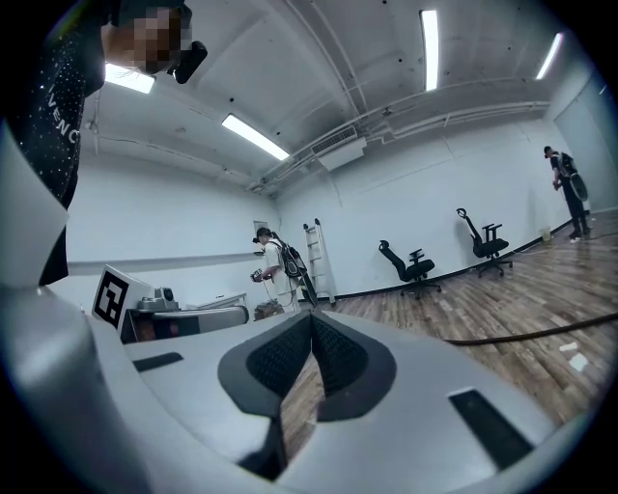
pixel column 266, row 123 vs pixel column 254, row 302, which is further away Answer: Pixel column 254, row 302
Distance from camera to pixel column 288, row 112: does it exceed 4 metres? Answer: No
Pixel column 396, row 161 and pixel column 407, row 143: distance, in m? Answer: 0.53 metres
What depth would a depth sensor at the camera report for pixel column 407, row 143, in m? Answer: 2.46 metres
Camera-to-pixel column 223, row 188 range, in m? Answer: 2.87 metres
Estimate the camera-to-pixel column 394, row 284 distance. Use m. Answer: 2.72 metres
